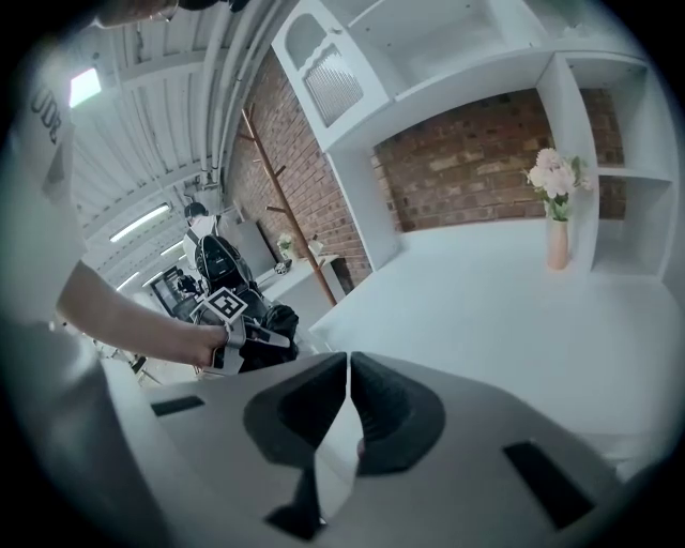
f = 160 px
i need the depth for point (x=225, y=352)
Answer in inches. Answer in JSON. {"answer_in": 8.4}
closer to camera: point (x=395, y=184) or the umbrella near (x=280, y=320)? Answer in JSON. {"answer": "umbrella near (x=280, y=320)"}
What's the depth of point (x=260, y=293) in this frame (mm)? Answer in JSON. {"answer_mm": 1163}
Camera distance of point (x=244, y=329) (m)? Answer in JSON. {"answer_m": 0.242}
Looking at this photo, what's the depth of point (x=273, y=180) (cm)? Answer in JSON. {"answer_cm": 64.5}
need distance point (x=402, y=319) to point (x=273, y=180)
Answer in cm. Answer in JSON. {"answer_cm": 77.6}
